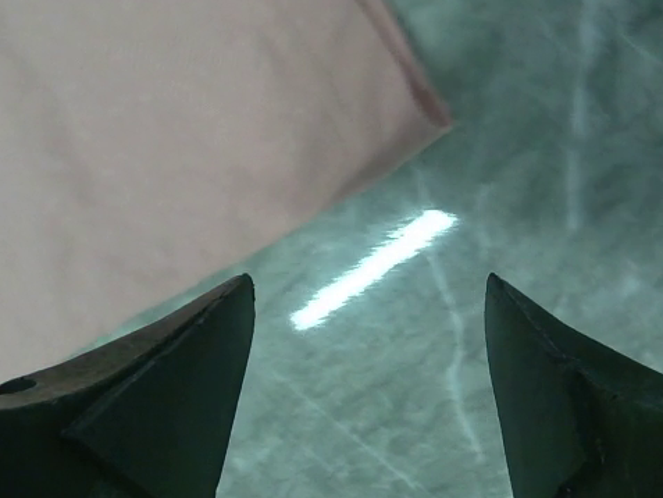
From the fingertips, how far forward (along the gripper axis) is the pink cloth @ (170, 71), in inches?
2.4
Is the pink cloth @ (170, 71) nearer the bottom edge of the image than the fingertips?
no
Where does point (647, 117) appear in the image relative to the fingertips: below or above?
above
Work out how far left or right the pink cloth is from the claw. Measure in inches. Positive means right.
-2.4
